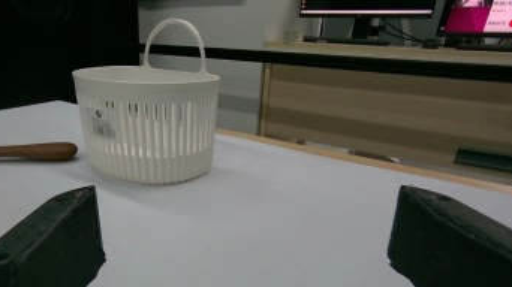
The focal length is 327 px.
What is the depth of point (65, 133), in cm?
48.4
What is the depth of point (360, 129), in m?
1.364
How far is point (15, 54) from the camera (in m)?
1.340
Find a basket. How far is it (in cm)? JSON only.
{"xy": [147, 123], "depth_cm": 29.6}
